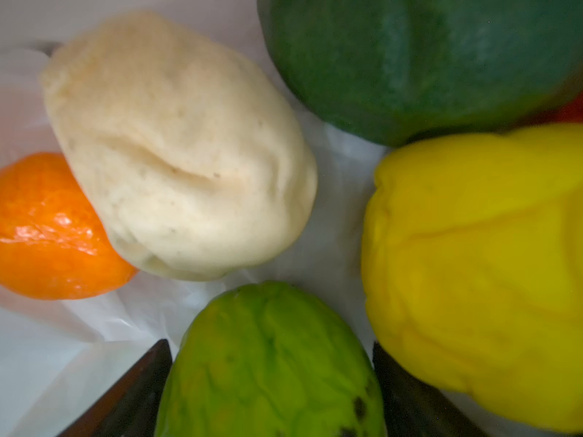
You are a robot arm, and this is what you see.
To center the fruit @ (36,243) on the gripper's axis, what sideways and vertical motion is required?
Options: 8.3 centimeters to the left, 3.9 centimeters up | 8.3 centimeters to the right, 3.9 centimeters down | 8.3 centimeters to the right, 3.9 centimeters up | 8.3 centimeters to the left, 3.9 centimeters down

8.3 centimeters to the left, 3.9 centimeters up

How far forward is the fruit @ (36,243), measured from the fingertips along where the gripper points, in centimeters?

1.2 centimeters

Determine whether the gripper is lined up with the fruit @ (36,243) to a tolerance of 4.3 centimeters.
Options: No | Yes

No

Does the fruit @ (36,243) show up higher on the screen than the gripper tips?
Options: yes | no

yes

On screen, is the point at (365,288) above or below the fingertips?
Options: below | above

above

